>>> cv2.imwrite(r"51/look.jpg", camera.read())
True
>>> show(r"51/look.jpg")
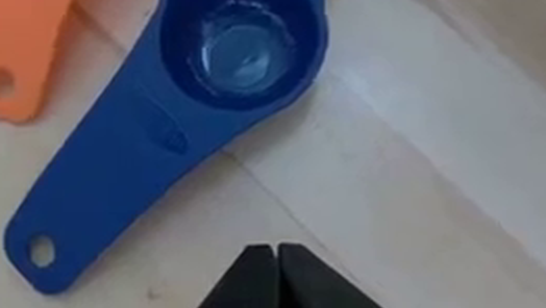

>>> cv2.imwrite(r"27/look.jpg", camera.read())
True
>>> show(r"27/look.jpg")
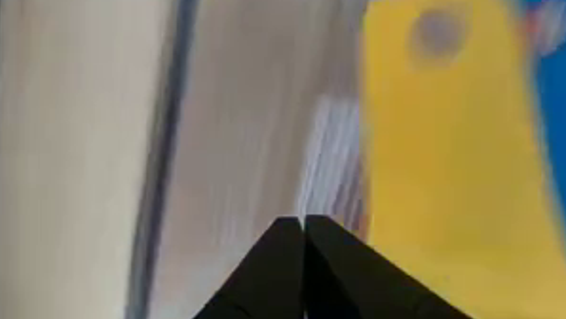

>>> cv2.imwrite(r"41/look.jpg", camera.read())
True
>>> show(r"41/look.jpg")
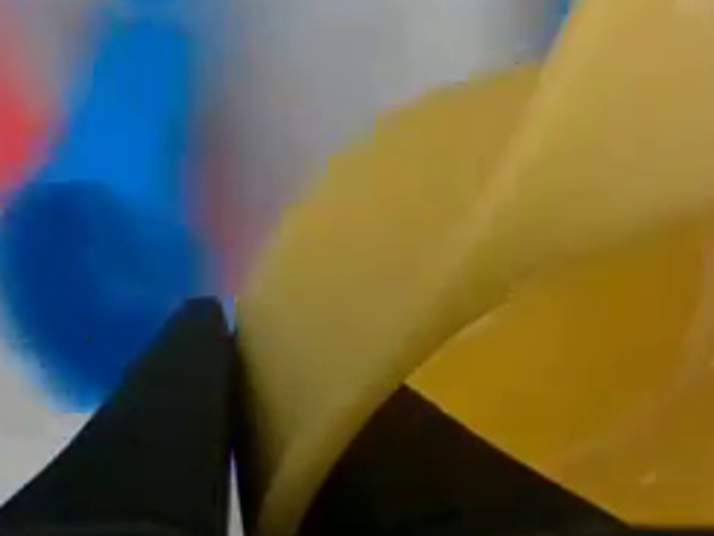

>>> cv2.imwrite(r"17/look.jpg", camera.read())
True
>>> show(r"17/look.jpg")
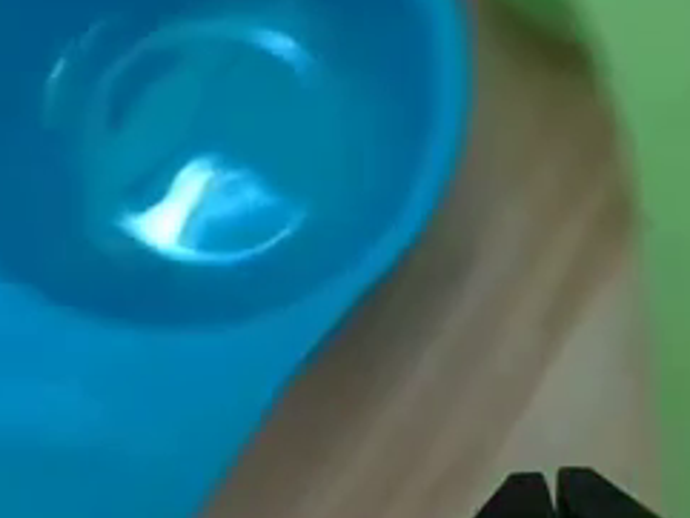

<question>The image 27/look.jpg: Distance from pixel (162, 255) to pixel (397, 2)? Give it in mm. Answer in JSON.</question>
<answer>{"estimate_mm": 111}</answer>
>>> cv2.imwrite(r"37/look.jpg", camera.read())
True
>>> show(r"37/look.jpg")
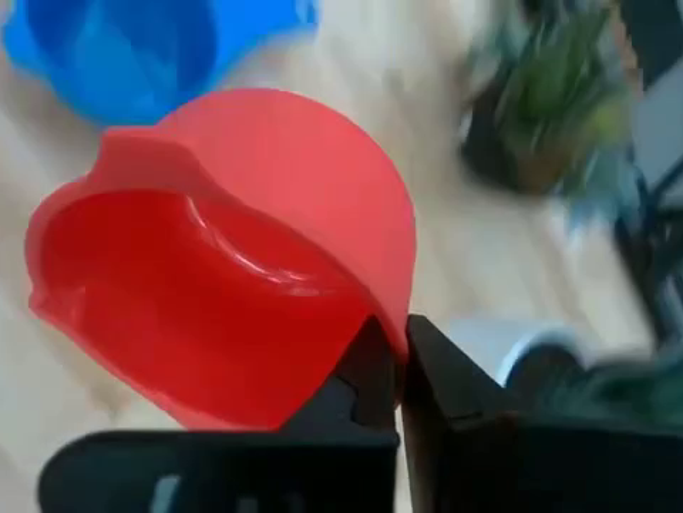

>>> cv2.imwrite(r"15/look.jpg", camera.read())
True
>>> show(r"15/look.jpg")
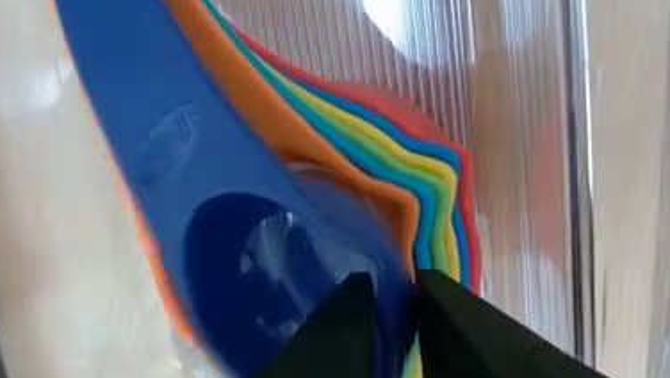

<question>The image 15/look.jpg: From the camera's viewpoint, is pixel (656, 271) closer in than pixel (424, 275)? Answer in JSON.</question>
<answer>{"estimate": false}</answer>
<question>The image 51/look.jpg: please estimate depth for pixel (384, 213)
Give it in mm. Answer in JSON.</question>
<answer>{"estimate_mm": 218}</answer>
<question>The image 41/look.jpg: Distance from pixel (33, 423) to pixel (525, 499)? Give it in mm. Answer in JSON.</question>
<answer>{"estimate_mm": 377}</answer>
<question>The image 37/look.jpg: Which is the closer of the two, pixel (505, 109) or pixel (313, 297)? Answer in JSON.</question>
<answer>{"estimate": "pixel (313, 297)"}</answer>
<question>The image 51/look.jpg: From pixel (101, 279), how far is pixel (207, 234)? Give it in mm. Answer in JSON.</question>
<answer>{"estimate_mm": 37}</answer>
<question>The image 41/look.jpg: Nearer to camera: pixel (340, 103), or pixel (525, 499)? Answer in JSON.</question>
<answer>{"estimate": "pixel (525, 499)"}</answer>
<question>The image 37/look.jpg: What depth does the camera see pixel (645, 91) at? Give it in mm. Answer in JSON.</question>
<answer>{"estimate_mm": 1837}</answer>
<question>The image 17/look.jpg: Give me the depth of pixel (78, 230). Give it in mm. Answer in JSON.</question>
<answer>{"estimate_mm": 127}</answer>
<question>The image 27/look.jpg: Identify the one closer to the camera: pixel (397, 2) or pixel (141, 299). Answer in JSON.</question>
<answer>{"estimate": "pixel (397, 2)"}</answer>
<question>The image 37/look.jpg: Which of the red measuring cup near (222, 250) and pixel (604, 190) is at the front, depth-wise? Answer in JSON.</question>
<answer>{"estimate": "red measuring cup near (222, 250)"}</answer>
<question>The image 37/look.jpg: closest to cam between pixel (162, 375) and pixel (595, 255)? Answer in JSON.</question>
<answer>{"estimate": "pixel (162, 375)"}</answer>
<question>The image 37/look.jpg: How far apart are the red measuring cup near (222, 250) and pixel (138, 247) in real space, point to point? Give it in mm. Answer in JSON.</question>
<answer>{"estimate_mm": 25}</answer>
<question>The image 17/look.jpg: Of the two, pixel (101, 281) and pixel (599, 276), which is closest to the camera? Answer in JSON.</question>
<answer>{"estimate": "pixel (101, 281)"}</answer>
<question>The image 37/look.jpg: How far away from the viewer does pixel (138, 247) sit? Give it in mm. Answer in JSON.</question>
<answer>{"estimate_mm": 129}</answer>
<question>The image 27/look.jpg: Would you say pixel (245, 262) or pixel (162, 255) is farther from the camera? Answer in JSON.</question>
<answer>{"estimate": "pixel (162, 255)"}</answer>
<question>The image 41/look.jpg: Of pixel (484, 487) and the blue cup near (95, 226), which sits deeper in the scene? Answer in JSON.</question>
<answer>{"estimate": "blue cup near (95, 226)"}</answer>
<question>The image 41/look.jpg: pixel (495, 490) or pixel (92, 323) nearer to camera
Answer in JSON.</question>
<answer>{"estimate": "pixel (495, 490)"}</answer>
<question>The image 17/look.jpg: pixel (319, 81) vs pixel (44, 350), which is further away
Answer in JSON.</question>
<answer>{"estimate": "pixel (319, 81)"}</answer>
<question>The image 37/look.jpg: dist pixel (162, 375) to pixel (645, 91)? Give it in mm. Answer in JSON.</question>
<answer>{"estimate_mm": 2238}</answer>
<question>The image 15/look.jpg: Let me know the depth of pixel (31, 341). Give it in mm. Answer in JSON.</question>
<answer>{"estimate_mm": 256}</answer>
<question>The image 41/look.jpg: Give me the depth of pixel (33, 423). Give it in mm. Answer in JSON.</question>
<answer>{"estimate_mm": 408}</answer>
